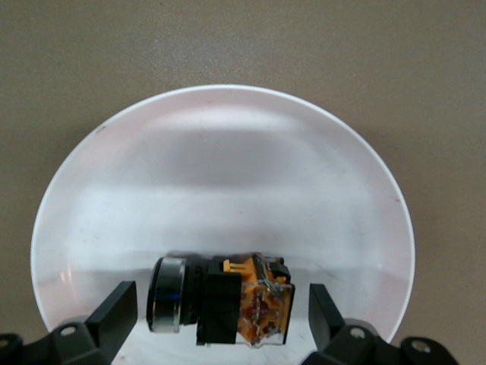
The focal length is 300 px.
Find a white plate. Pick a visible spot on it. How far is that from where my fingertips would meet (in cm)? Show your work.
Where the fingertips would meet: at (225, 290), depth ≈ 16.4 cm
White plate: at (220, 169), depth ≈ 14.6 cm
Forward = object depth - fingertip depth = 14.6 - 16.4 = -1.8 cm
Right of the fingertips ≈ -0.1 cm
Down from the fingertips ≈ -6.7 cm
Distance = √(forward² + right² + down²) = √((-1.8)² + (-0.1)² + (-6.7)²) = 6.9 cm
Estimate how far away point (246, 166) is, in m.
0.146
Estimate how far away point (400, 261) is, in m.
0.146
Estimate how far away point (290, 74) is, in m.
0.141
